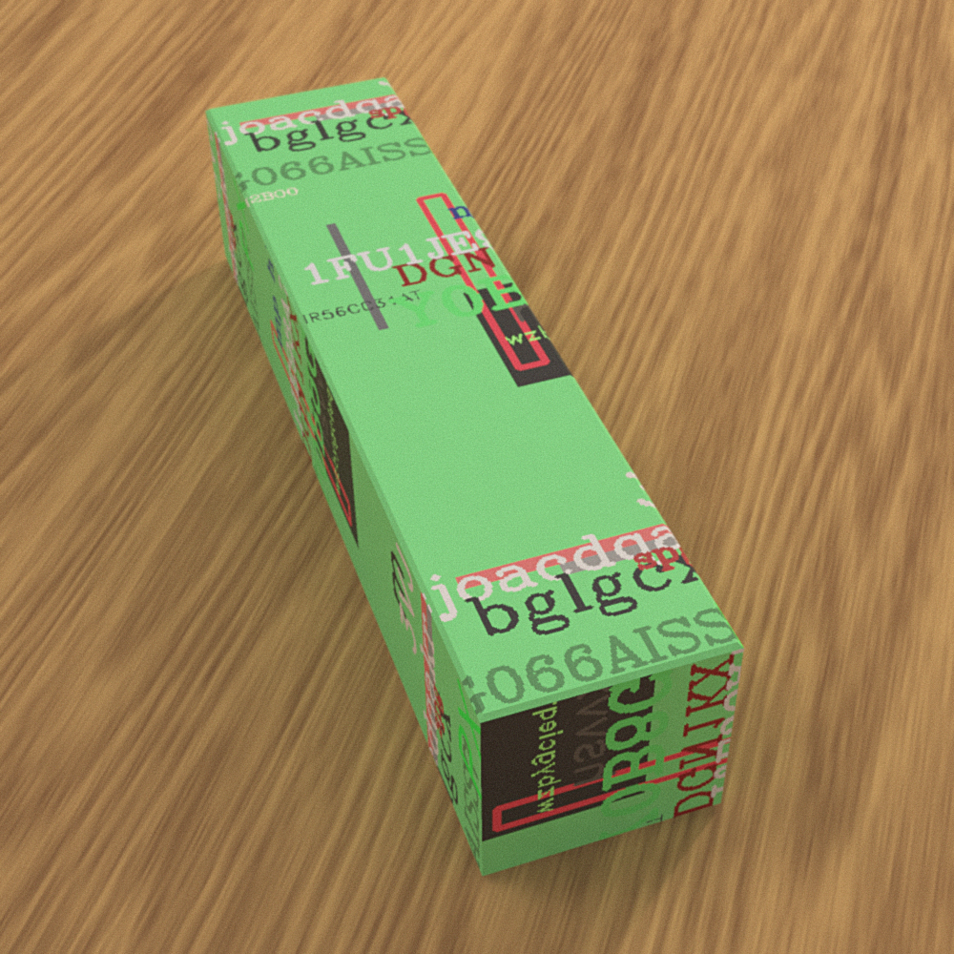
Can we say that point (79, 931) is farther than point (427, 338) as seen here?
No

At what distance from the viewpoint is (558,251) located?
15.06 inches

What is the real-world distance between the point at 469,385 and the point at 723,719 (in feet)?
0.243

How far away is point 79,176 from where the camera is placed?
0.409m

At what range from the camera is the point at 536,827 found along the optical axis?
0.252 metres

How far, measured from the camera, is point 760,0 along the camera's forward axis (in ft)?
1.557

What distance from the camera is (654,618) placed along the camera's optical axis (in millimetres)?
243

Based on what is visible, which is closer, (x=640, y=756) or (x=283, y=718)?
(x=640, y=756)

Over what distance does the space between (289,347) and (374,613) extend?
0.058 metres

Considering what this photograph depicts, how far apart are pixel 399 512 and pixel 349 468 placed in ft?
0.089

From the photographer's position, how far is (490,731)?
232mm

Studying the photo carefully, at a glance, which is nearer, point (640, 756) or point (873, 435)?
point (640, 756)

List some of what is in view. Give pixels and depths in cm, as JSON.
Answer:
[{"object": "box", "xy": [472, 486], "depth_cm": 26.5}]

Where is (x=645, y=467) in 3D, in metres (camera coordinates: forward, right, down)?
(0.327, 0.034, -0.002)

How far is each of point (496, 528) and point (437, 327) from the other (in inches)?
2.09

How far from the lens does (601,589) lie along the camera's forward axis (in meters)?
0.248

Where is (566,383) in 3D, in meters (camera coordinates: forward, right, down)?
(0.284, 0.016, -0.016)

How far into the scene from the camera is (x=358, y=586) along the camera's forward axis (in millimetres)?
303
